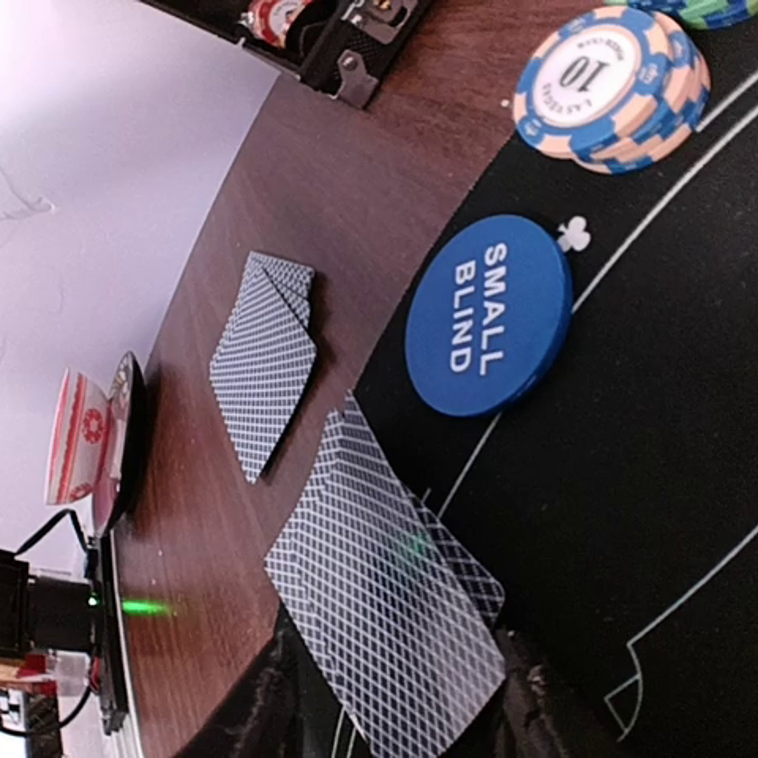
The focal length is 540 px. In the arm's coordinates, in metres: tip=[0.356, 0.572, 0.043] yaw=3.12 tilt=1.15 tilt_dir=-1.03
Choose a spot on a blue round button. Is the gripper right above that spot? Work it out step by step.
Blue round button: pixel (488, 319)
Going straight down, the gripper lands at: (455, 656)
Error right in the image ≈ 0.019 m
Error up in the image ≈ 0.071 m
Image right, in the arm's axes = (cos(yaw), sin(yaw)) = (cos(3.12), sin(3.12)) = (-1.000, 0.022)
Image up, in the arm's axes = (-sin(yaw), cos(yaw)) = (-0.022, -1.000)
Move = error right * image right + error up * image up = 0.019 * (-1.000, 0.022) + 0.071 * (-0.022, -1.000) = (-0.021, -0.071) m
Goal = tip + move = (0.356, 0.572) + (-0.021, -0.071) = (0.335, 0.501) m
Distance to move = sqrt((-0.021)^2 + (-0.071)^2) = 0.074 m
Lined up (within 0.02 m)? 0.074 >= 0.02, so no
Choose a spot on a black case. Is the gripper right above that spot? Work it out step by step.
Black case: pixel (341, 56)
Going straight down, the gripper lands at: (455, 656)
Error right in the image ≈ -0.016 m
Error up in the image ≈ 0.210 m
Image right, in the arm's axes = (cos(yaw), sin(yaw)) = (cos(3.12), sin(3.12)) = (-1.000, 0.022)
Image up, in the arm's axes = (-sin(yaw), cos(yaw)) = (-0.022, -1.000)
Move = error right * image right + error up * image up = -0.016 * (-1.000, 0.022) + 0.210 * (-0.022, -1.000) = (0.011, -0.210) m
Goal = tip + move = (0.356, 0.572) + (0.011, -0.210) = (0.367, 0.362) m
Distance to move = sqrt(0.011^2 + (-0.210)^2) = 0.210 m
Lined up (within 0.02 m)? 0.210 >= 0.02, so no
